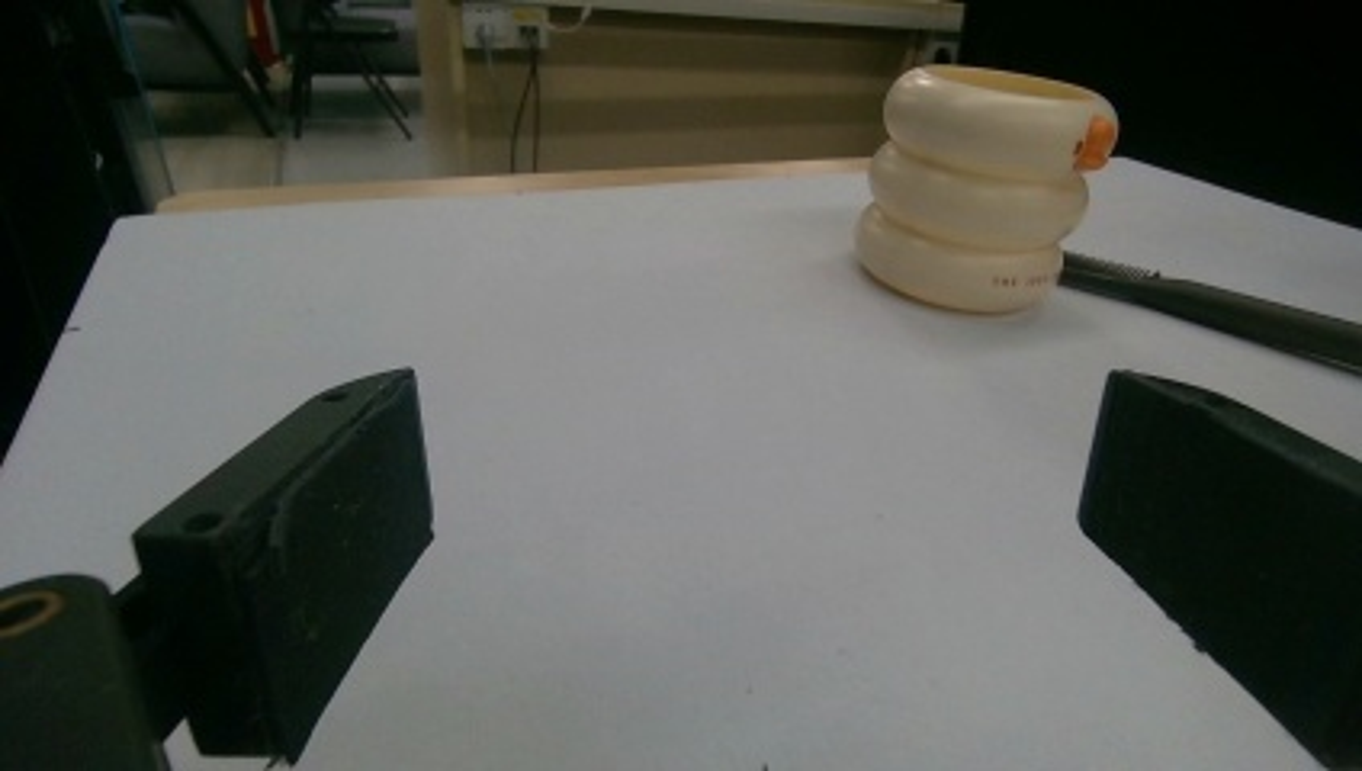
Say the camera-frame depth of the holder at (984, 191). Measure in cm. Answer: 29.3 centimeters
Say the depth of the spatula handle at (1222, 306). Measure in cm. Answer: 33.4 centimeters
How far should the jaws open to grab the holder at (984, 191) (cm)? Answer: 9.3 centimeters
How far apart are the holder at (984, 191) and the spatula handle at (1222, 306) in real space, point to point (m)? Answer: 0.147 meters
